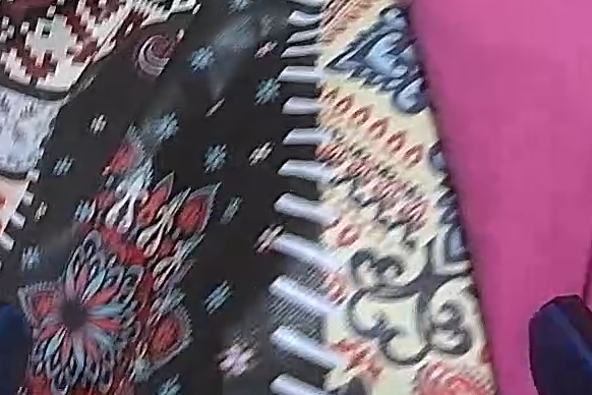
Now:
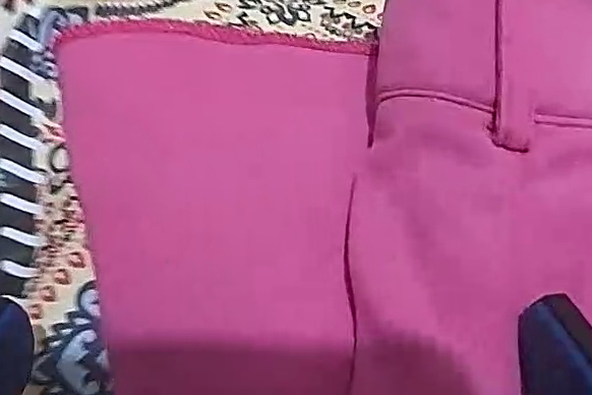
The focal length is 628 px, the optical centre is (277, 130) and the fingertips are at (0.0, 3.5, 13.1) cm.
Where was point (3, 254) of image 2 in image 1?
[291, 11]
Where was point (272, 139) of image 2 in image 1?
out of view
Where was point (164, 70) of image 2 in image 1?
out of view
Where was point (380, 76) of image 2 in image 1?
out of view
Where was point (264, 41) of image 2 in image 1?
out of view
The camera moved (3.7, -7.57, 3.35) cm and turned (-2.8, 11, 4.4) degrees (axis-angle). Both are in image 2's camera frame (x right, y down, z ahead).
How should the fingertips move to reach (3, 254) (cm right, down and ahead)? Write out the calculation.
Match in image 1: (291, 11)
Lens distortion: large, but it mostly cancels out here
Corrected for the turn = (291, 11) rotated by (2.8, -11, -4.4) degrees = (158, -19)
Parallax in y = -19 - 254 = -273 px
Pixels from centre = -19 - 130 = -149 px
Depth = (focal length · move down - pixels from centre · move ahead) / parallax = (628 · (-7.57) - (-149) · 3.35) / (-273) = (-4753.96 - (-499.15)) / (-273) = -4254.81 / (-273) = 15.6 cm
Right of the camera ≈ -7.4 cm
Down from the camera ≈ 3.3 cm
Offset = (right, down, depth) - fingertips = (-7.4, 3.3, 15.6) - (0.0, 3.5, 13.1) = (-7.4, -0.2, 2.5) cm
Between the fingers? no
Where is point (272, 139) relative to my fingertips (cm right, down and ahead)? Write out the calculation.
Match in image 1: out of view, so can't triangulate
Depth ≈ 13.6 cm
Right of the camera = (x - centre x) · depth / focal length = (272 - 277) · 13.6 / 628 = -0.1 cm
Down from the camera = (y - centre y) · depth / focal length = (139 - 130) · 13.6 / 628 = 0.2 cm
Offset = (right, down, depth) - fingertips = (-0.1, 0.2, 13.6) - (0.0, 3.5, 13.1) = (-0.1, -3.3, 0.5) cm
Between the fingers? no
